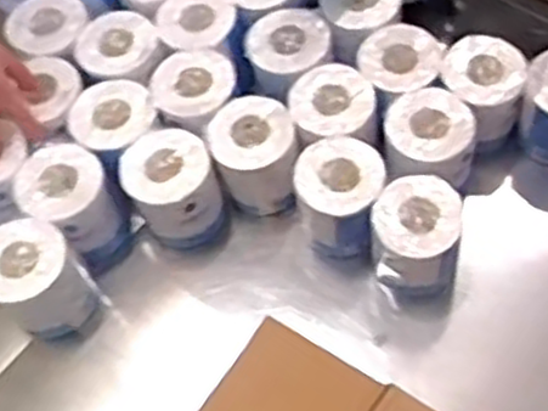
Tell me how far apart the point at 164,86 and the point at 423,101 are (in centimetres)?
30.3

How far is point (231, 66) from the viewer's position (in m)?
1.042

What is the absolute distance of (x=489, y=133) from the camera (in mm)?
1047

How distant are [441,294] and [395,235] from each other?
128mm

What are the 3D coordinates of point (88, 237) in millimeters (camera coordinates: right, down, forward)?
(-208, 37, 1014)

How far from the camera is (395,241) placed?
919 millimetres

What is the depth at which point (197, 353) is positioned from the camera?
104.1cm

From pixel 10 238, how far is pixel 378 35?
48.3 centimetres

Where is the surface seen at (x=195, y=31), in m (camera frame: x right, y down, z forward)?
(-0.094, -0.214, 1.095)

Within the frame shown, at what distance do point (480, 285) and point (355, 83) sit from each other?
28.0 centimetres

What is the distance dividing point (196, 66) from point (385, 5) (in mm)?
245

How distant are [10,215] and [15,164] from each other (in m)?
0.060

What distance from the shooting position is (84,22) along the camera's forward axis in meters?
1.130

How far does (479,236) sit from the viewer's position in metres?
1.009

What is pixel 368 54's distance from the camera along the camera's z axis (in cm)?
104.7

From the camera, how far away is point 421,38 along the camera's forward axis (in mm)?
1038

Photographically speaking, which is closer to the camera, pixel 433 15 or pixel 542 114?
pixel 542 114

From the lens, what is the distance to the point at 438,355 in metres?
0.998

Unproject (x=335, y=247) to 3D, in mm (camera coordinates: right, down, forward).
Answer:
(75, 50, 1029)

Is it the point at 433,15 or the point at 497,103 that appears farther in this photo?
the point at 433,15
